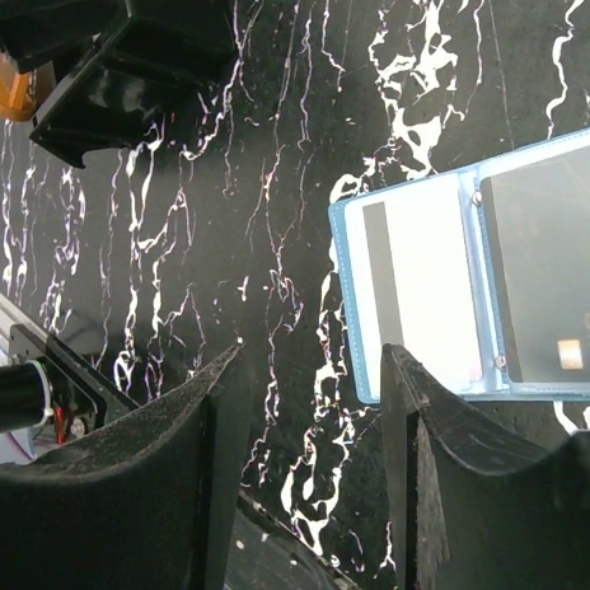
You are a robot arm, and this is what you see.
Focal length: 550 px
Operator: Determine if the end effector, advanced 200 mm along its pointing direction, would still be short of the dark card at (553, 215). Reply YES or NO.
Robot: NO.
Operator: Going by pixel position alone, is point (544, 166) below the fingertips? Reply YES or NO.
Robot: NO.
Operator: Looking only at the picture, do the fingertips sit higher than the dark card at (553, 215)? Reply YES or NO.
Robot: NO.
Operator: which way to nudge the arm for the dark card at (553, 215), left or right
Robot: Right.
